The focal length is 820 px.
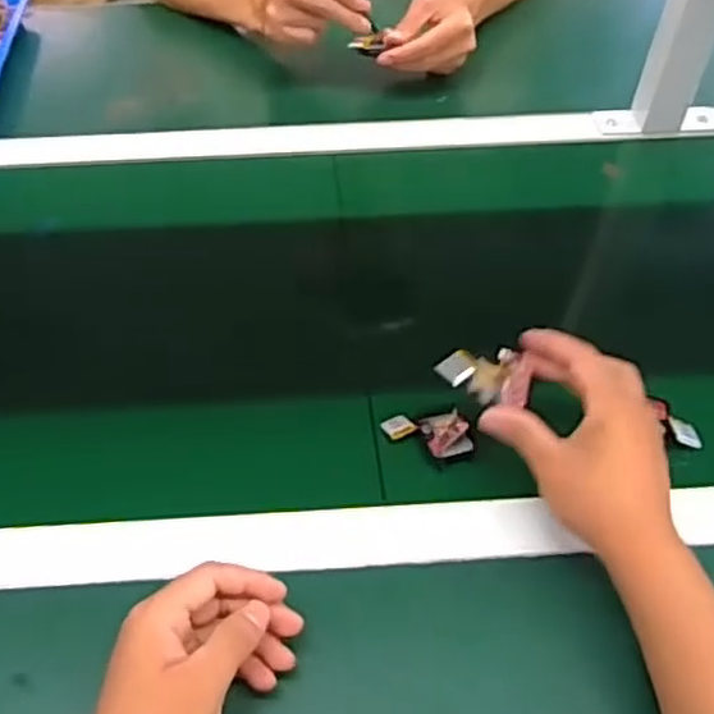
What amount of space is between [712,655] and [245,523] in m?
0.264

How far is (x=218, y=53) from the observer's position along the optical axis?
0.935 m

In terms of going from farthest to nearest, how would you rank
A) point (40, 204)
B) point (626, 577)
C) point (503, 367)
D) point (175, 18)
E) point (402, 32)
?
point (175, 18) > point (402, 32) > point (40, 204) > point (503, 367) > point (626, 577)

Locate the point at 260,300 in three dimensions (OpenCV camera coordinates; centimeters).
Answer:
(-10.3, -6.0, 84.7)

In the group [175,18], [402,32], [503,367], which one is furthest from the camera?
[175,18]

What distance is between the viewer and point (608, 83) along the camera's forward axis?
37.98 inches

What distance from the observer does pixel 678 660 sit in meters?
0.433

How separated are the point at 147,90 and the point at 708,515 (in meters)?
0.718

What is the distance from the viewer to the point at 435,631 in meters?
0.492

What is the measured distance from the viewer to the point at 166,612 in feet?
1.361

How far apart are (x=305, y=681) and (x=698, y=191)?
60.3 cm

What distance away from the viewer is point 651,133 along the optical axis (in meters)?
0.816

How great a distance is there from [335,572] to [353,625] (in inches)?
1.28

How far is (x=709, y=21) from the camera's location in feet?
2.393

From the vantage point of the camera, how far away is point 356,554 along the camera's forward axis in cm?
50.5

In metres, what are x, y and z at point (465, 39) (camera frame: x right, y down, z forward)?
(0.107, -0.321, 0.829)

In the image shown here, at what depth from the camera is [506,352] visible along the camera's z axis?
534 mm

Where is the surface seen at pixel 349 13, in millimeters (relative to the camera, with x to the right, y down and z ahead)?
(-9, -338, 801)

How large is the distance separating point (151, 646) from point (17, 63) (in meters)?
0.762

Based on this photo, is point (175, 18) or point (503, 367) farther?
point (175, 18)

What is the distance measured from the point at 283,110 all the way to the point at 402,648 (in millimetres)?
617

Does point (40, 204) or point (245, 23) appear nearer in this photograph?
point (40, 204)

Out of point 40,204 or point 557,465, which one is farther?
point 40,204
